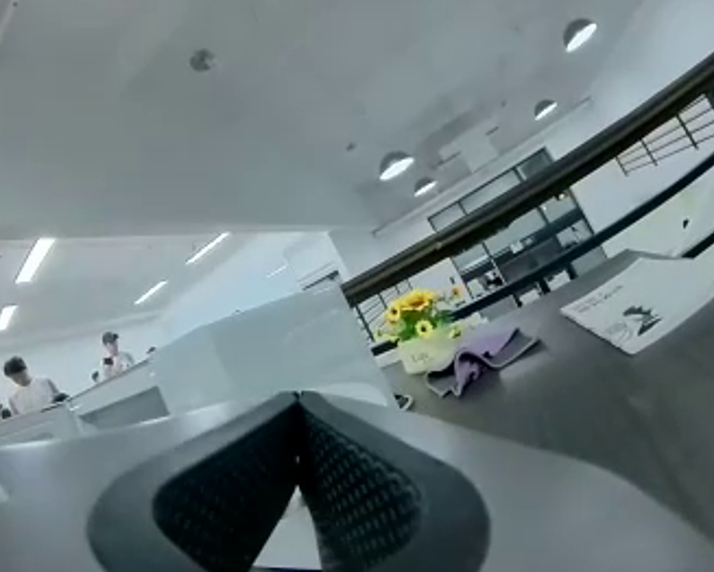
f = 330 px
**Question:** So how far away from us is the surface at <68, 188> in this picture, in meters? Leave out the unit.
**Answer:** 1.67

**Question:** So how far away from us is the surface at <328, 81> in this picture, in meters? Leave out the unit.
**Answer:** 3.44

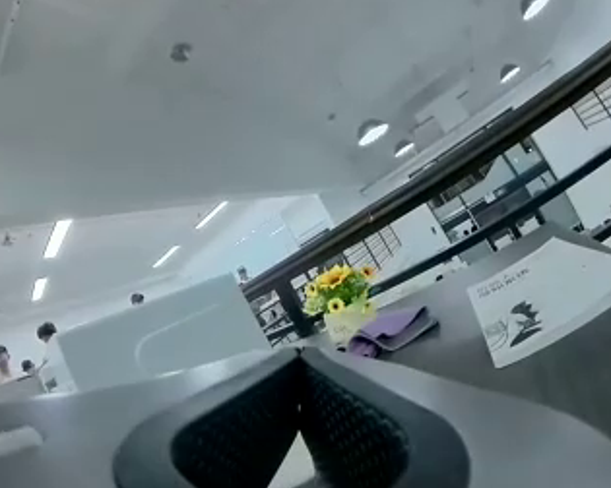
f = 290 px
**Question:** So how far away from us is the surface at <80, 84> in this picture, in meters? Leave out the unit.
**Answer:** 2.12

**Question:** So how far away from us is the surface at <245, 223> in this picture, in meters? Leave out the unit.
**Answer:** 5.79

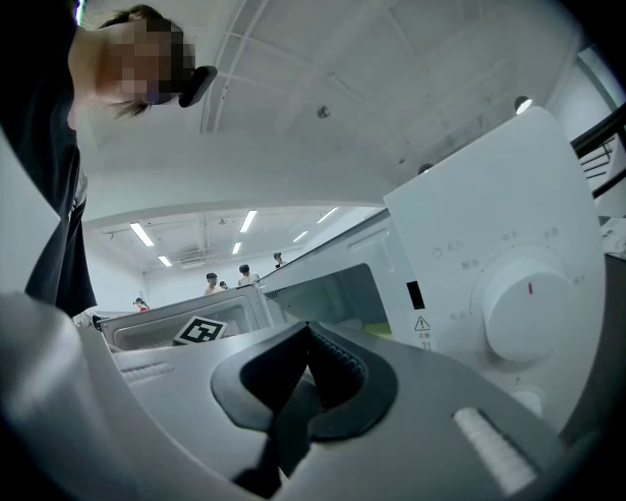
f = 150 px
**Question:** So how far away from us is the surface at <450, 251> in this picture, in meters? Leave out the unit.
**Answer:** 0.06

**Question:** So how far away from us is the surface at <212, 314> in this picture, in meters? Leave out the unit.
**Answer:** 0.27

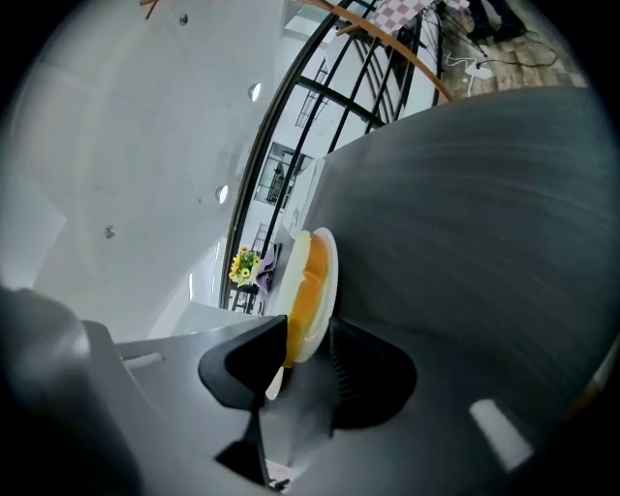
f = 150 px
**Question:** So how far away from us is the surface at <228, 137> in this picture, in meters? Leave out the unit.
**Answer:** 3.86

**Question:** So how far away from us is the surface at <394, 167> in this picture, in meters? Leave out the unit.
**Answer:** 0.10

